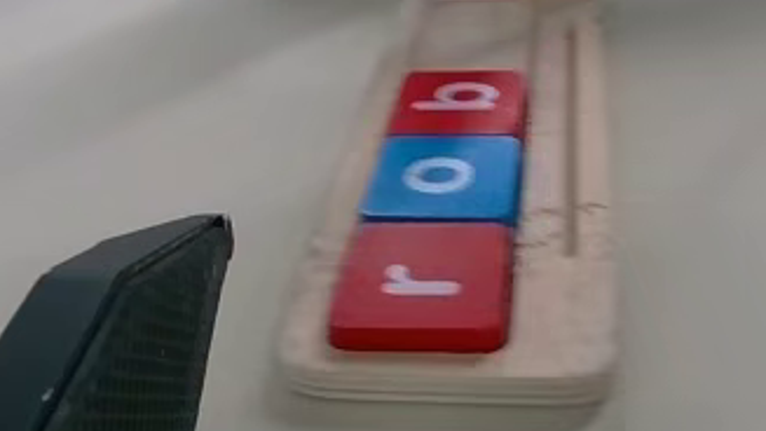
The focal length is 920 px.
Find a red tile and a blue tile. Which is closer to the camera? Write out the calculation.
Red tile: at (425, 289), depth ~ 16.8 cm
Blue tile: at (432, 176), depth ~ 19.7 cm
Compare the depths: 16.8 < 19.7
Answer: red tile
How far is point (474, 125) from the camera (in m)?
0.21
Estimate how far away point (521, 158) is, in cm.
20.4
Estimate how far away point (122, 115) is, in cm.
25.4
